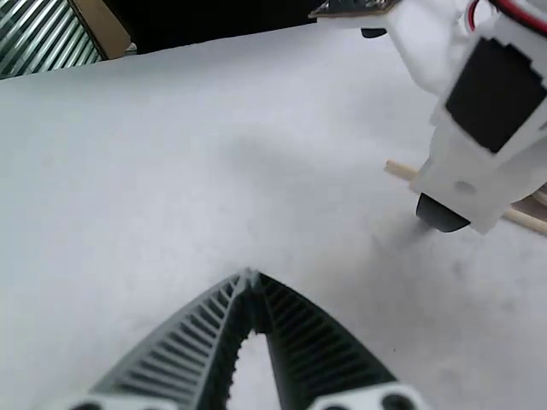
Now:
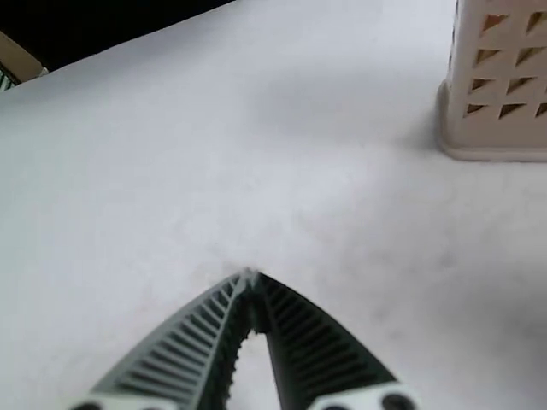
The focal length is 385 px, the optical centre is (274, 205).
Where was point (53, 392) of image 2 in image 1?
[116, 348]
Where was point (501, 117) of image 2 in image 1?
out of view
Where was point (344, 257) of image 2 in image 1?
[408, 288]
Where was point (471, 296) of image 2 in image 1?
[528, 353]
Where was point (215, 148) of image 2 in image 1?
[295, 157]
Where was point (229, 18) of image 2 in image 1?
[324, 35]
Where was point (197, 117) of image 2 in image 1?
[281, 124]
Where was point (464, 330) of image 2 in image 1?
[516, 383]
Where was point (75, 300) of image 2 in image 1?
[147, 269]
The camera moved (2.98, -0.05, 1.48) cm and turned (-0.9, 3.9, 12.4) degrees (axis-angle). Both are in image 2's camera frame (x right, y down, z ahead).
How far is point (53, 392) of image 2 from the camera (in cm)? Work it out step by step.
Same point in image 1: (116, 348)
Lens distortion: small
Corrected for the turn = (116, 348) rotated by (0.9, -3.9, -12.4) degrees = (121, 379)
Shift in x = 121 - 53 = 68 px
Pixels from centre = 121 - 274 = -153 px
Depth = (focal length · move right - pixels from centre · move ahead) / shift = (385 · 2.98 - (-153) · 1.48) / 68 = (1147.3 - (-226.44)) / 68 = 1373.74 / 68 = 20.2 cm
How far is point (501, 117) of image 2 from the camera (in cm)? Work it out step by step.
Same point in image 1: out of view, so can't triangulate
Estimated depth ≈ 19.4 cm
